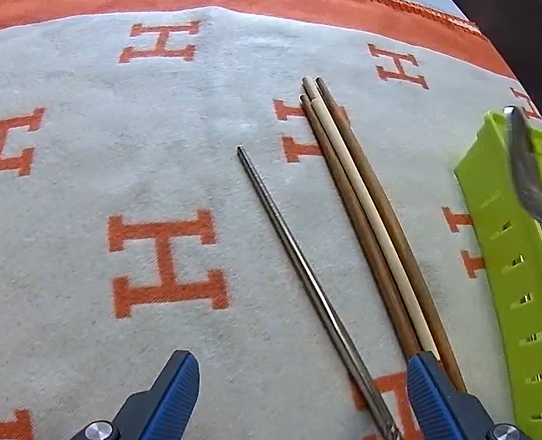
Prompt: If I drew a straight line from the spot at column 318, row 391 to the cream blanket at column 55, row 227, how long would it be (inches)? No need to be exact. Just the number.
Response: 5

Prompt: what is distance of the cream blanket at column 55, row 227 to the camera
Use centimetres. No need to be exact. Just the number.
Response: 14

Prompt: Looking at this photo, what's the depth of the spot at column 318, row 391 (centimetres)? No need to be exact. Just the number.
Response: 14

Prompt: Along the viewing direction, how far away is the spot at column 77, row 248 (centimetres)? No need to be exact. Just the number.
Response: 14

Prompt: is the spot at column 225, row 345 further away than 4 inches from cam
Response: Yes

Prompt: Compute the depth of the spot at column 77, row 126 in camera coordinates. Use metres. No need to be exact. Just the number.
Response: 0.17

